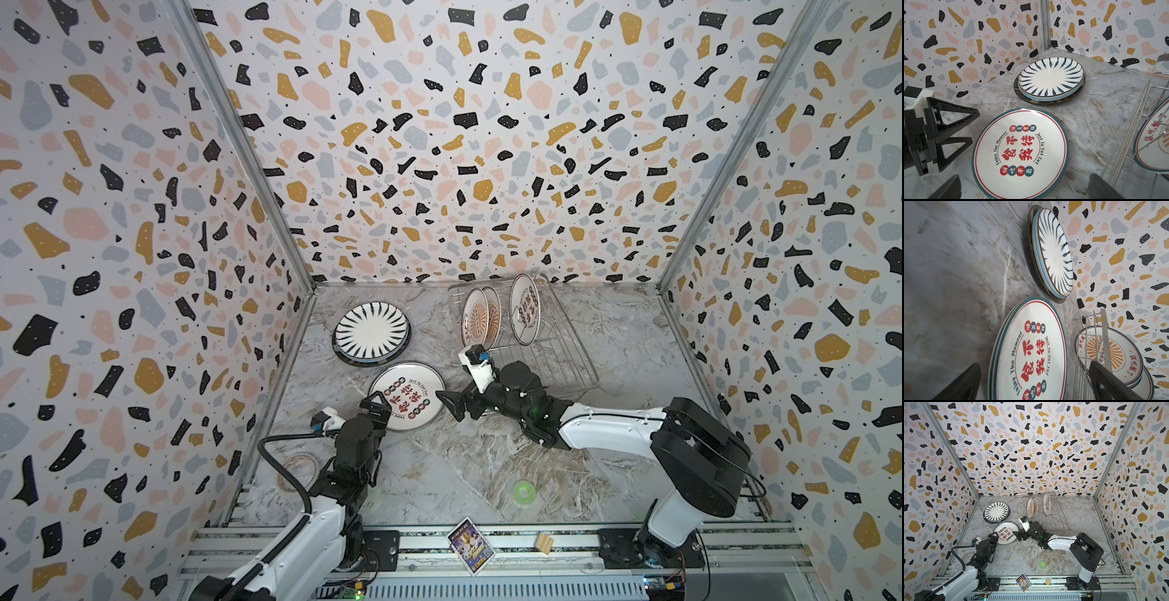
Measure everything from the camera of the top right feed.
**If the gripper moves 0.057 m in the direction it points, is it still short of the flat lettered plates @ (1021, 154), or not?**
Yes

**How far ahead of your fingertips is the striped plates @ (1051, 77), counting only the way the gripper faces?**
Approx. 35.2 cm

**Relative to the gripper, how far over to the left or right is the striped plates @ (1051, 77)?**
Right 9.0 cm

